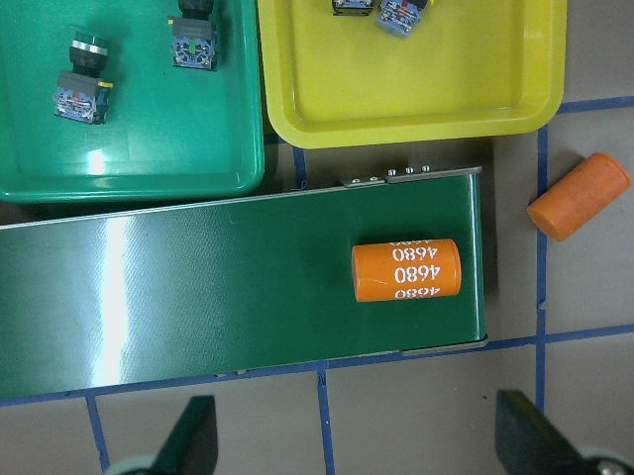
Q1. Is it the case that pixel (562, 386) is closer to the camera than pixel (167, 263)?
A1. no

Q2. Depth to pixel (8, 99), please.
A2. 0.412 m

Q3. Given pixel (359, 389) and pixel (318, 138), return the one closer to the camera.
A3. pixel (318, 138)

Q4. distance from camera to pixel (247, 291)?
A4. 0.390 m

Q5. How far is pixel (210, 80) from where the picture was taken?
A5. 0.414 m

